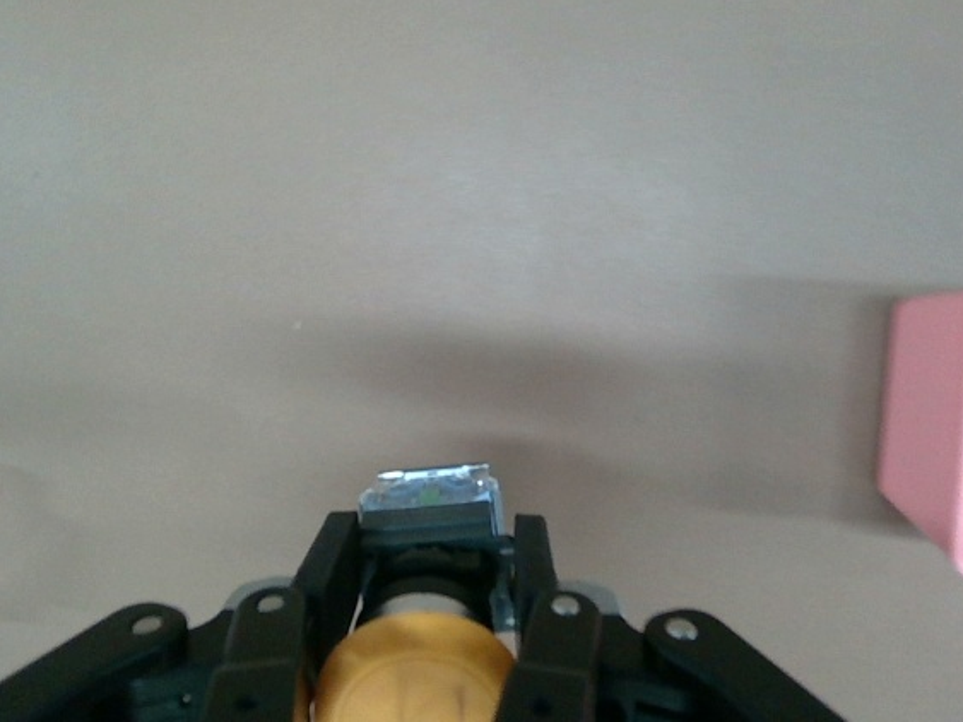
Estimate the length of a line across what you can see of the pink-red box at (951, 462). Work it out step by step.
True span ≈ 10.1 cm
Edges: (951, 291), (951, 562)
Span in the image = 562 - 291 = 271 px
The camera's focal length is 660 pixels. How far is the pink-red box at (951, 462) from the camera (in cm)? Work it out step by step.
Depth = focal length * true span / span in the image = 660 * 10.1 / 271 = 24.6 cm
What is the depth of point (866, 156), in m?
0.301
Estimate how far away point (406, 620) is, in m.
0.119
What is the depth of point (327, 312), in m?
0.322
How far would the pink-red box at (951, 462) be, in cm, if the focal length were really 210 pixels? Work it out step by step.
Depth = focal length * true span / span in the image = 210 * 10.1 / 271 = 7.8 cm
